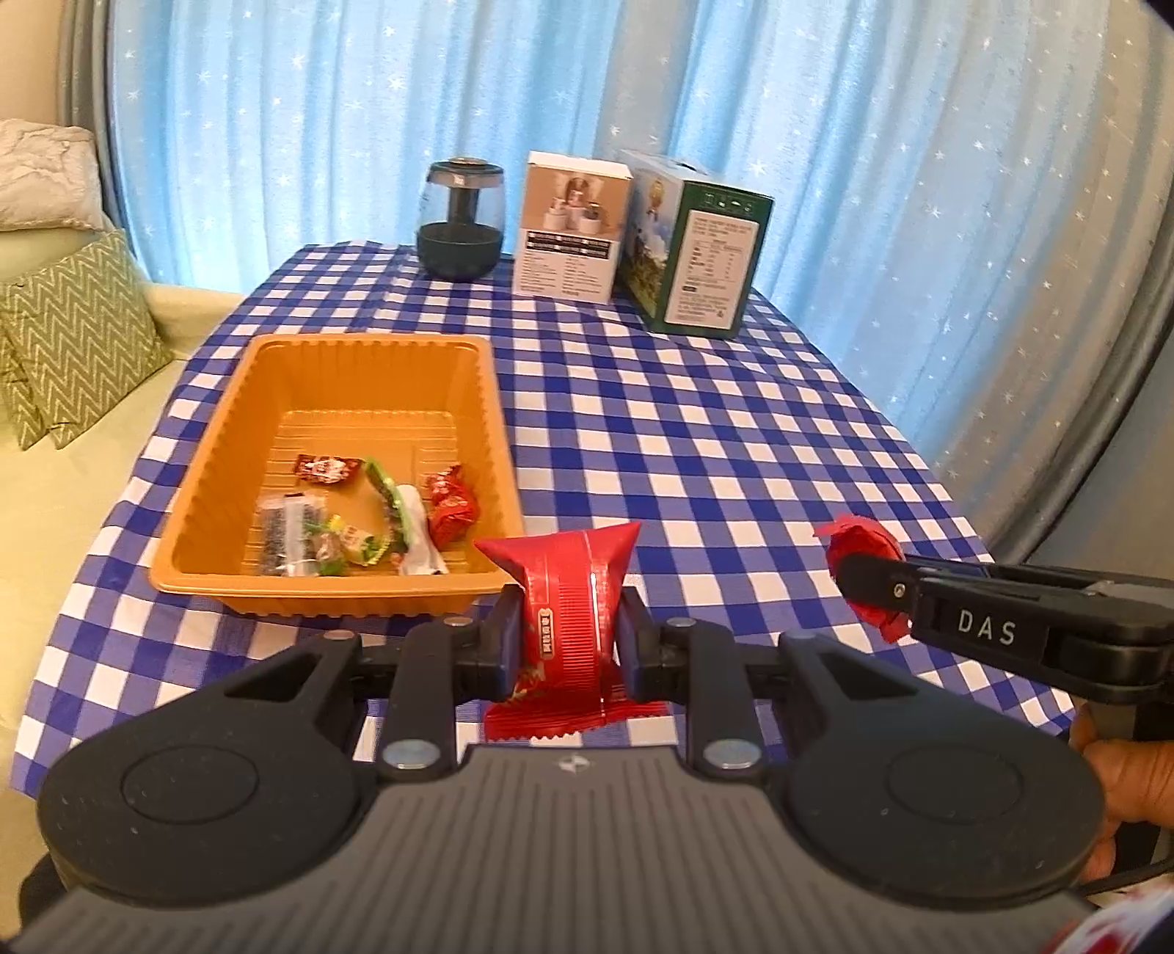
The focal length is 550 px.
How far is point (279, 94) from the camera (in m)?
0.794
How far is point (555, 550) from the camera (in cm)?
14.8
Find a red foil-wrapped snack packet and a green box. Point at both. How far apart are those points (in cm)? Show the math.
Red foil-wrapped snack packet: pixel (454, 505), depth ≈ 36.8 cm
Green box: pixel (695, 233), depth ≈ 60.4 cm
Difference in the image plane ≈ 37.8 cm
Depth difference = 60.4 - 36.8 = 23.6 cm
Straight-line distance = √(difference in the image plane² + depth difference²) = √(37.8² + 23.6²) = 44.6 cm
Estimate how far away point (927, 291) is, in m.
0.874
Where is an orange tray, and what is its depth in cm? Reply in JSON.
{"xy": [413, 402], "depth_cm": 47.4}
